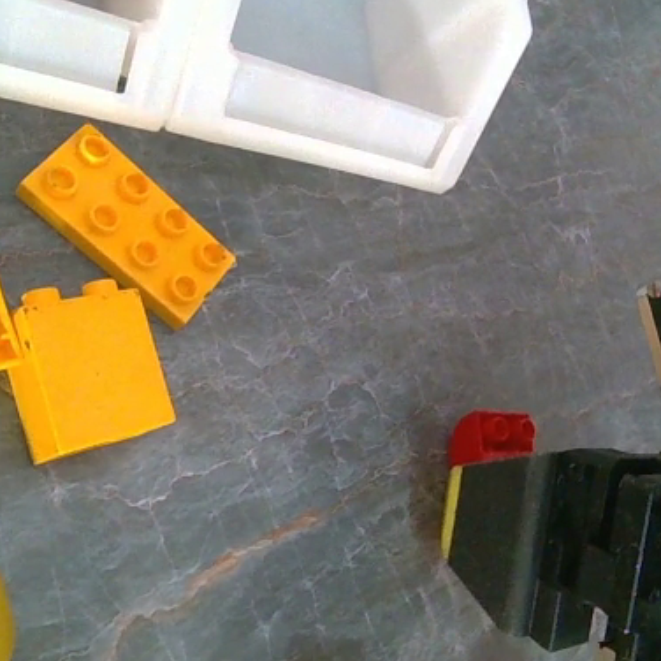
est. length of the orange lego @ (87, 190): 0.062 meters
